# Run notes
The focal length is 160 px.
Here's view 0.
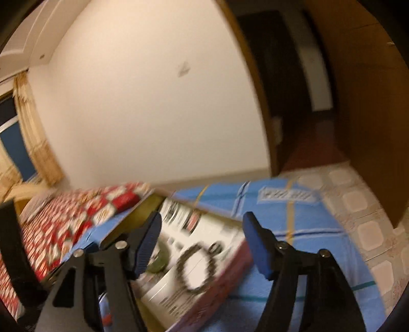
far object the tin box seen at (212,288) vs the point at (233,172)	point at (233,172)
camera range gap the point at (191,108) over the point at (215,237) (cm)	92.3
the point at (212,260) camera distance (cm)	17.0
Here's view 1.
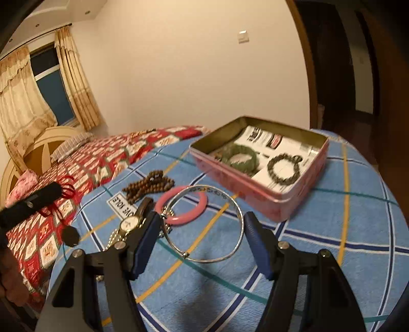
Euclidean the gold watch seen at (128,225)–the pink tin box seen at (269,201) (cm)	18.8
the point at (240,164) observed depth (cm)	24.7
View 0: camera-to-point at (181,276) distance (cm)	16.4
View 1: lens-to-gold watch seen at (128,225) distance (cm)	20.2
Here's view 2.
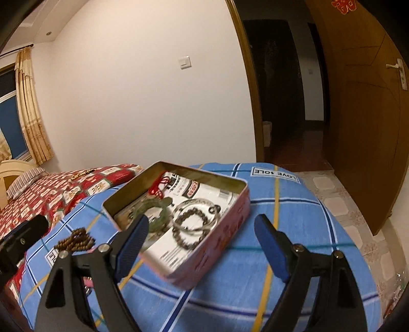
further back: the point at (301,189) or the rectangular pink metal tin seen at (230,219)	point at (301,189)
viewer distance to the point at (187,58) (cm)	94.5
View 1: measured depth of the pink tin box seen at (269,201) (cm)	14.8
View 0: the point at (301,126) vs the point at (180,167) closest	point at (180,167)
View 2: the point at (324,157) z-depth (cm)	133.1
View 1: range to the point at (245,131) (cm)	32.7
